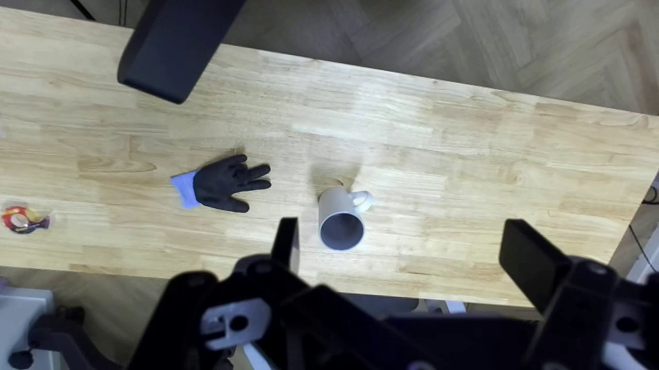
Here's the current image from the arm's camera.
which is deeper pixel x=536, y=254 or the cup at x=334, y=201
cup at x=334, y=201
which is deeper pixel x=390, y=284 or pixel x=562, y=23
pixel x=562, y=23
which is deeper pixel x=326, y=108 or pixel x=513, y=65
pixel x=513, y=65
Let me know the depth of pixel x=1, y=280. Report lengths in metres. Number only.
1.578
